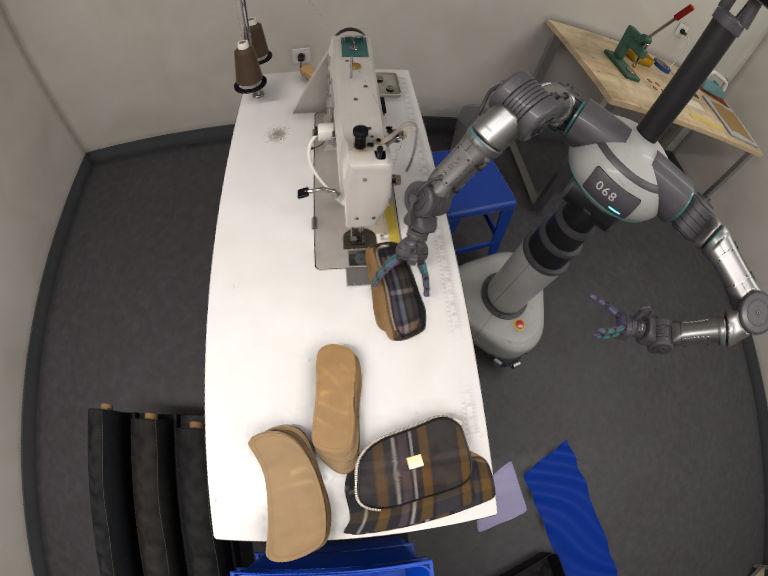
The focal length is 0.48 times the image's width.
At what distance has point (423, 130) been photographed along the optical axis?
2.986 ft

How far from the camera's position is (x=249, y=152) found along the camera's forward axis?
2.726 feet

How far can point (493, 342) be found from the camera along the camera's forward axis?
4.057ft

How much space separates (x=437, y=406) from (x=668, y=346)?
48.6 centimetres

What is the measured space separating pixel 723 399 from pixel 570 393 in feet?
4.050

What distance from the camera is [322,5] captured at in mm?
1210

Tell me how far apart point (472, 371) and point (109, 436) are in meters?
0.982

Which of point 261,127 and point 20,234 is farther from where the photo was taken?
point 20,234

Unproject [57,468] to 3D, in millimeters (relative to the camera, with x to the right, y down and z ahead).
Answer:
(-1474, 815, 1046)

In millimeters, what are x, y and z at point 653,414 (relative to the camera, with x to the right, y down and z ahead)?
(1341, 629, 1410)

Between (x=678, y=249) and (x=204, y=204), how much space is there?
2.825 metres

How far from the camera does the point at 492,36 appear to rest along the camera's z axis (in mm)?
1406

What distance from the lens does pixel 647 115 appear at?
0.525 m

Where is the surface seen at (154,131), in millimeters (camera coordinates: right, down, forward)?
(-1287, -878, 1653)

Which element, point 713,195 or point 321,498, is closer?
point 321,498

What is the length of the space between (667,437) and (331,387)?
5.910 ft

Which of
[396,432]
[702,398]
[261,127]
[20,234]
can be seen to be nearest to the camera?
[396,432]

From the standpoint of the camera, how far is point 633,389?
145.6 cm

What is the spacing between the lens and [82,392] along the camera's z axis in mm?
1210

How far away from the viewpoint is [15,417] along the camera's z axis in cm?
97.6

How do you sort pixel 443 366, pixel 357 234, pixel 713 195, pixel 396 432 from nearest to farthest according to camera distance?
1. pixel 396 432
2. pixel 443 366
3. pixel 357 234
4. pixel 713 195

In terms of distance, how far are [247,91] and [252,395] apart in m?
0.723

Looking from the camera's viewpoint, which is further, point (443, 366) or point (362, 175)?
point (443, 366)
